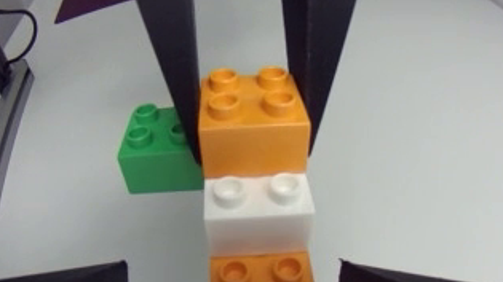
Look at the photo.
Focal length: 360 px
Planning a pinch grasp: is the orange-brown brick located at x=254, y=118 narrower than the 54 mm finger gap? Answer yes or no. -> yes
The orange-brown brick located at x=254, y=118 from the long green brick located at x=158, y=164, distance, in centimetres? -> 4.3 cm
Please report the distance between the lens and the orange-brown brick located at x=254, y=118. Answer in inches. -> 4.0 in
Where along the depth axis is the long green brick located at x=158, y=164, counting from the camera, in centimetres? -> 12.6 cm
